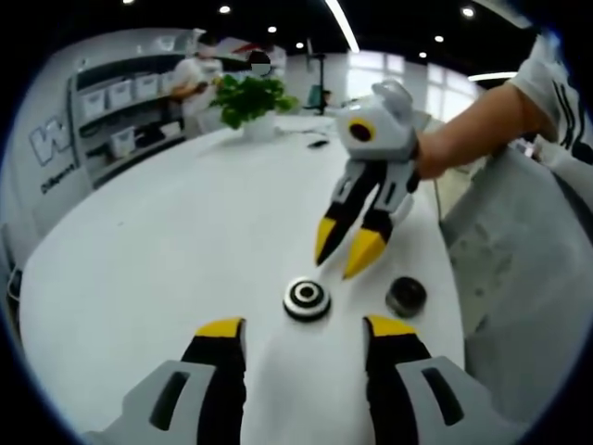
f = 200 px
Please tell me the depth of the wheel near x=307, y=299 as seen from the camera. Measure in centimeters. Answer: 16.3 cm.
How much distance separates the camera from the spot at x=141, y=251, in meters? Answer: 0.231 m.
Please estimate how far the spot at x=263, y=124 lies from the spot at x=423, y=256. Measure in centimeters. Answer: 73.2 cm.
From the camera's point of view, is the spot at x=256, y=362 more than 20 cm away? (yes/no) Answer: No.
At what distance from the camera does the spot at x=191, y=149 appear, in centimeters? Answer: 76.0 cm.
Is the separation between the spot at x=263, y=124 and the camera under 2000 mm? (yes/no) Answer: Yes.
